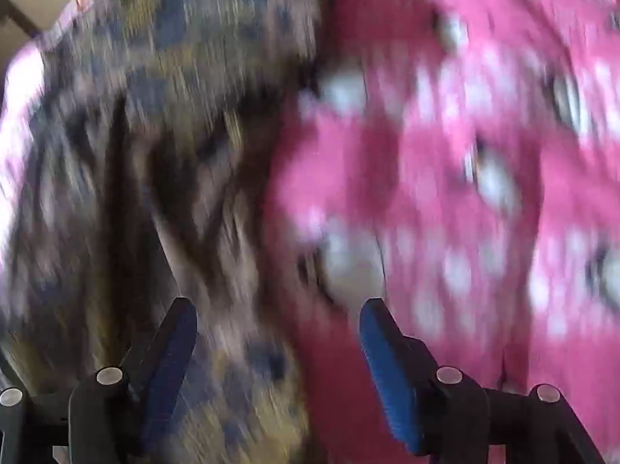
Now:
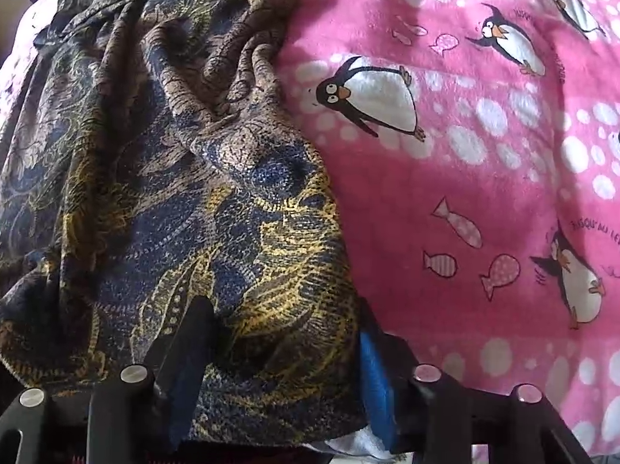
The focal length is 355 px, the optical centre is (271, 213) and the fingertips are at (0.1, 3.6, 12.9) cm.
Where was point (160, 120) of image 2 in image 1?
[163, 272]
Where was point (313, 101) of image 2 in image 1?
[293, 278]
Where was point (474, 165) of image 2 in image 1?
[432, 334]
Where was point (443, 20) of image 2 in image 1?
[424, 151]
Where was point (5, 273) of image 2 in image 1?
[48, 383]
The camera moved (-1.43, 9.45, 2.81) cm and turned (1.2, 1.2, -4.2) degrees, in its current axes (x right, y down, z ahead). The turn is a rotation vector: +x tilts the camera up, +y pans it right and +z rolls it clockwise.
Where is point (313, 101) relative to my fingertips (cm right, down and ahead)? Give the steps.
Same point in image 1: (293, 278)
Lens distortion: small
Corrected for the turn = (293, 278) rotated by (-1.2, -1.2, 4.2) degrees = (281, 287)
Shift in y = 287 - 101 = 186 px
Pixels from centre = 287 - 213 = 74 px
Depth = (focal length · move down - pixels from centre · move ahead) / shift = (355 · 9.45 - 74 · 2.81) / 186 = (3354.75 - 207.94) / 186 = 3146.81 / 186 = 16.9 cm
Right of the camera ≈ 2.1 cm
Down from the camera ≈ -5.6 cm
From the fingertips = (right, down, depth) - fingertips = (2.1, -5.6, 16.9) - (0.1, 3.6, 12.9) = (2.0, -9.2, 4.0) cm
Is that point where the fingertips would close? no
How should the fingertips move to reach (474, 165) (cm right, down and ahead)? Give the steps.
Same point in image 1: (432, 334)
Lens distortion: too large to triangulate
Depth ≈ 13.6 cm
Right of the camera ≈ 8.9 cm
Down from the camera ≈ -2.1 cm
From the fingertips = (right, down, depth) - fingertips = (8.9, -2.1, 13.6) - (0.1, 3.6, 12.9) = (8.8, -5.7, 0.7) cm
Is that point where the fingertips would close? no
